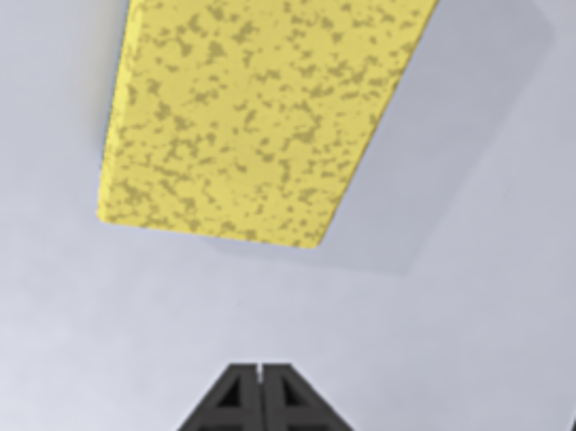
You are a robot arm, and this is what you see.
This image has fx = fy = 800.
(1) Is the sponge located at (264,37) located more distant from the camera compared to point (370,357)?
A. No
B. Yes
Solution: A.
(2) Could you figure out which of point (400,336) and point (540,196) is farther away?
A. point (400,336)
B. point (540,196)
Solution: A.
(3) How much more depth does point (88,332) have than point (54,77)?
A. 8.6 cm
B. 14.9 cm
Solution: A.
(4) Okay, point (462,196) versus point (73,115): which one's closer to the camera?
A. point (462,196)
B. point (73,115)
Solution: B.
